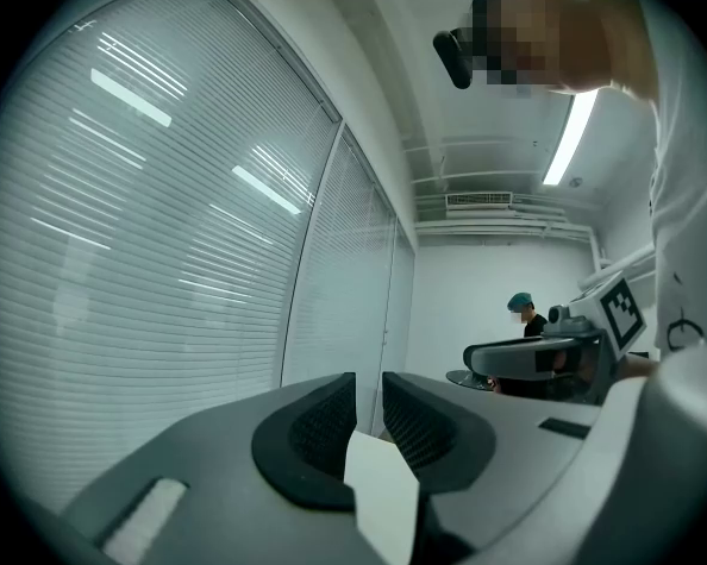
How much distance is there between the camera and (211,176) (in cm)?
39.7

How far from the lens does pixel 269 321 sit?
0.608 meters

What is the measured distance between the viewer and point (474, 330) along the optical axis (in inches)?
88.97

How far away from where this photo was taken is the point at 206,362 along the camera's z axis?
1.335ft

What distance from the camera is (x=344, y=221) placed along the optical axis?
1.004 metres

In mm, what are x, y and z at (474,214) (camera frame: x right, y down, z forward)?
(1728, -995, 2193)

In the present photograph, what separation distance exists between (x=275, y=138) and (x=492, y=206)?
8.689 ft

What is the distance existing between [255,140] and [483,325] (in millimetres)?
3050

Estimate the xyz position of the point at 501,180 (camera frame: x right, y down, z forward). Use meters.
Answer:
(2.178, -1.553, 1.980)

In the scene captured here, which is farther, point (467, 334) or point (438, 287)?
point (438, 287)

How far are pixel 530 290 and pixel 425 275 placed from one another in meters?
1.733

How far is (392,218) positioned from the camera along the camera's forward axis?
1764 millimetres

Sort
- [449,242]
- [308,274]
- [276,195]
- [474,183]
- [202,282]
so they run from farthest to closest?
[449,242] → [474,183] → [308,274] → [276,195] → [202,282]

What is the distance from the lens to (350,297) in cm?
107.6

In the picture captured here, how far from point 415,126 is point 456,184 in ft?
3.692

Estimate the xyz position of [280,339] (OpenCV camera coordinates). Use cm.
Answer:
(-28.2, 21.7, 64.7)

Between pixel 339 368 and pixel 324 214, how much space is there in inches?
33.03

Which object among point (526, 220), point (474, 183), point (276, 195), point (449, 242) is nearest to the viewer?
point (276, 195)

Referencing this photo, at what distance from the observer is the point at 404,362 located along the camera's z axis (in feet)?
7.881

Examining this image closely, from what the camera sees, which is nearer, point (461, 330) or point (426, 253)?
point (461, 330)

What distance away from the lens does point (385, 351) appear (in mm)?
1637

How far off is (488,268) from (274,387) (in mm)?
3146
